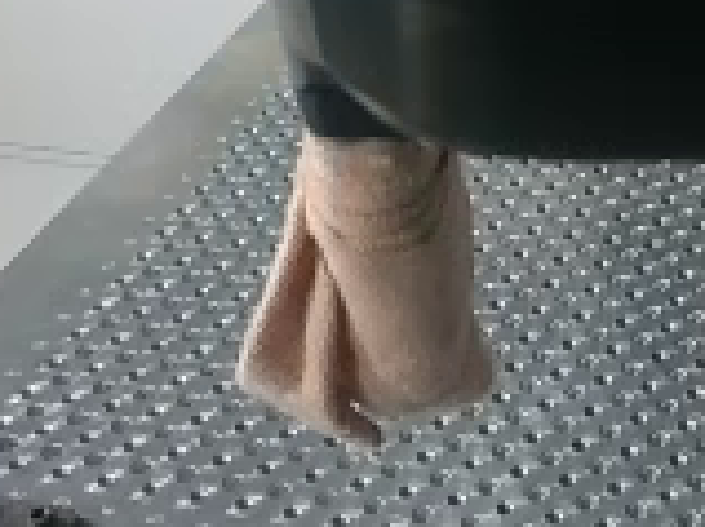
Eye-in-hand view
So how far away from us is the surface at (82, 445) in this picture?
58.0 cm
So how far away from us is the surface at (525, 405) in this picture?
55.8 cm
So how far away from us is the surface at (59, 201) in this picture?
213.5 cm
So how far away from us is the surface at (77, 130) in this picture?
213.5 cm
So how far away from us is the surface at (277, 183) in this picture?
72.0 cm
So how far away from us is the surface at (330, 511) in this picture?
52.7 cm
